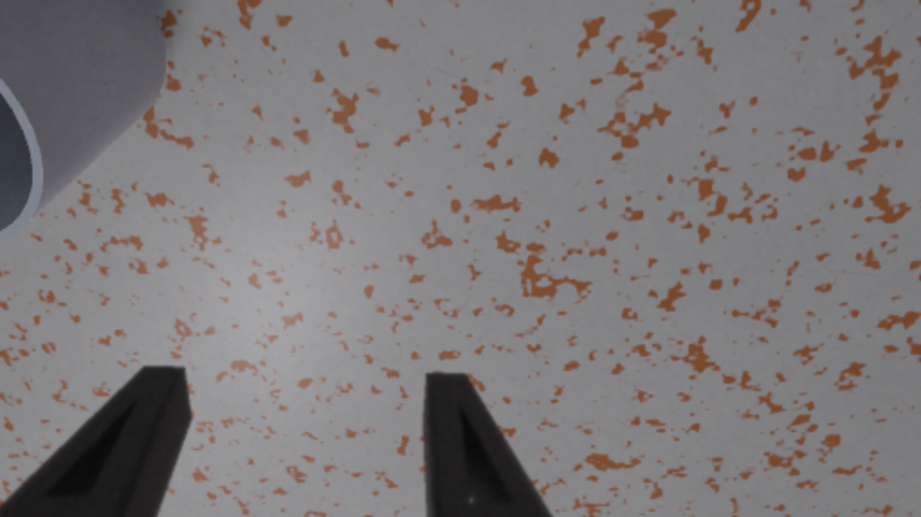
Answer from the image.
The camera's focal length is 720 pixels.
Input: Aligning with pixel (900, 417). Lateral correction? Vertical correction?
Output: 24.7cm right / 16.8cm down
Input: What lateral offset do the fingertips have to make up to be aligned with pixel (267, 498)?
Output: 6.6cm left
Input: How far is pixel (267, 498) in front of your fingers, counting only the direction they point?
Output: Approx. 21.7cm
Input: Looking at this photo, what's the depth of pixel (900, 417)?
Output: Approx. 33.9cm
